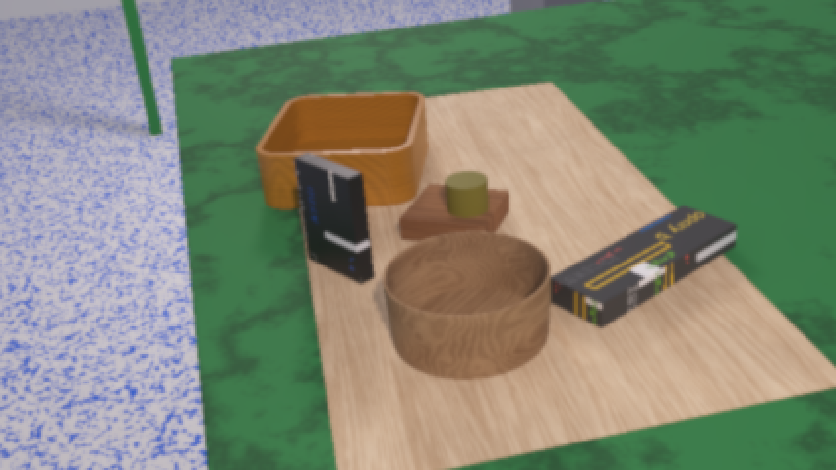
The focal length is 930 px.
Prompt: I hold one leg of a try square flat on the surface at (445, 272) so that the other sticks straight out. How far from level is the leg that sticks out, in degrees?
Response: 4 degrees

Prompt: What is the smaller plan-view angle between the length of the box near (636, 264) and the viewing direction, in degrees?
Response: 54 degrees

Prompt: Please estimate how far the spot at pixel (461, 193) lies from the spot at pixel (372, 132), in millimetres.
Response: 219mm

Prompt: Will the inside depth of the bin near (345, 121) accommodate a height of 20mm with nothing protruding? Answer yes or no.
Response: yes

